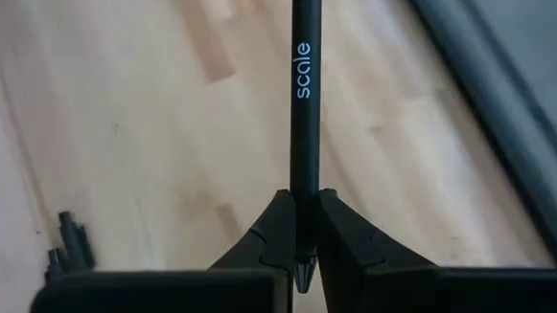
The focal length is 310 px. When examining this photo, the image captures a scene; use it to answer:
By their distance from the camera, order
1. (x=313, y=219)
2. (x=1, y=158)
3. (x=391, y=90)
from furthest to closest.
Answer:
(x=391, y=90) > (x=1, y=158) > (x=313, y=219)

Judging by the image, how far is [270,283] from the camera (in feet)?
0.11

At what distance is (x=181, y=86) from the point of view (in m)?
0.26

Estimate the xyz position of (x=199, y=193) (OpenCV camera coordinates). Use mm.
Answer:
(-60, 29, 240)

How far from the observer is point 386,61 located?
290 mm

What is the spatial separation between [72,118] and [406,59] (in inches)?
11.49

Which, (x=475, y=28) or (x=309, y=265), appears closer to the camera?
(x=309, y=265)

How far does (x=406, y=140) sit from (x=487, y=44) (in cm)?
12.7

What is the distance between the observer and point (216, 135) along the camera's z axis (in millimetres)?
252

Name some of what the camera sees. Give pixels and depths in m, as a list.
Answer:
- slim black pen (304, 79): 0.104 m

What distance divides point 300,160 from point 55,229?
207 mm

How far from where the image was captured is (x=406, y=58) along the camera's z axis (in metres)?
0.29

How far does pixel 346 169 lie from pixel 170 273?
0.777 feet

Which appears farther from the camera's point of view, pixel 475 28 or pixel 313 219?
pixel 475 28

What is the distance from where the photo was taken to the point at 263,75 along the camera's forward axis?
268 mm

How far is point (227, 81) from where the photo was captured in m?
0.26

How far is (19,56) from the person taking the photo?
24.5 centimetres

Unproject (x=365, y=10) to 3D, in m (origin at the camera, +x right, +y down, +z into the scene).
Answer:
(0.085, -0.143, 0.301)
